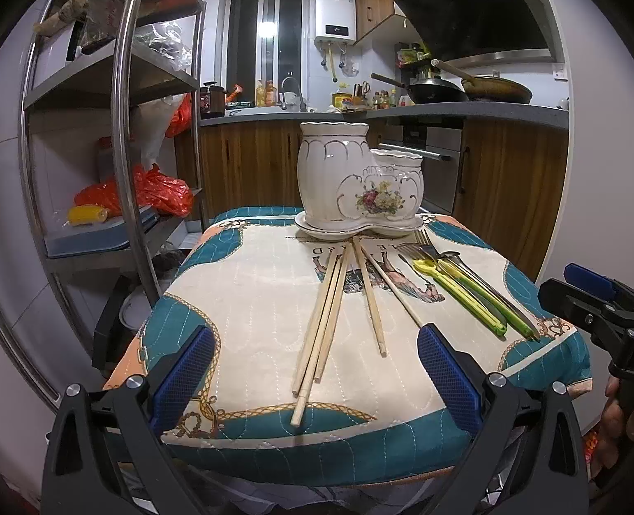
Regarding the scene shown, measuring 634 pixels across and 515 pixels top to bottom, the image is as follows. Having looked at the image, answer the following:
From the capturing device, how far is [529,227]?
17.47 inches

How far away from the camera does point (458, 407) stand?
0.221ft

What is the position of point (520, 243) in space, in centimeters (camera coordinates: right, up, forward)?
(50.5, 3.5, 47.9)

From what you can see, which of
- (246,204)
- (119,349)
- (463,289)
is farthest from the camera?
(246,204)

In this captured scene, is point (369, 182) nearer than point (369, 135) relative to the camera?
Yes

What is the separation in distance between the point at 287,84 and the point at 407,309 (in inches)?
92.39

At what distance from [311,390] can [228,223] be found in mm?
294

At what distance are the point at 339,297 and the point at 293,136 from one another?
1.546m

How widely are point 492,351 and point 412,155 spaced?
284mm

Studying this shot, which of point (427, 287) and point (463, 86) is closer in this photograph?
point (427, 287)

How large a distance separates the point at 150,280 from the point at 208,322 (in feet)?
1.191

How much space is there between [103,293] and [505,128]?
4.038ft

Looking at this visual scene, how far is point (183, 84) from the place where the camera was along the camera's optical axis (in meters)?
0.597

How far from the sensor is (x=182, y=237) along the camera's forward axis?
158.6 cm

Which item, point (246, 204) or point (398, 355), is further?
point (246, 204)

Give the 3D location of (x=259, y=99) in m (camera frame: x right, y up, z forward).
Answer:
(-0.492, 1.369, 1.849)

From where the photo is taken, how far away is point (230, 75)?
174.1 cm

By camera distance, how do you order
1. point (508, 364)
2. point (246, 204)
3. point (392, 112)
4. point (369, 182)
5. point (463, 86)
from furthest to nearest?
point (246, 204)
point (392, 112)
point (463, 86)
point (369, 182)
point (508, 364)

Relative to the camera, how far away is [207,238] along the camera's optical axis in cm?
33.9

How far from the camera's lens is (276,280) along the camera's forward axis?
0.247m

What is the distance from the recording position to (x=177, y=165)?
143.9 cm

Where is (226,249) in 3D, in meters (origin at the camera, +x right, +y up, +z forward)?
(-0.114, 0.010, 0.306)

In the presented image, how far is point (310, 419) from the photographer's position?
122mm
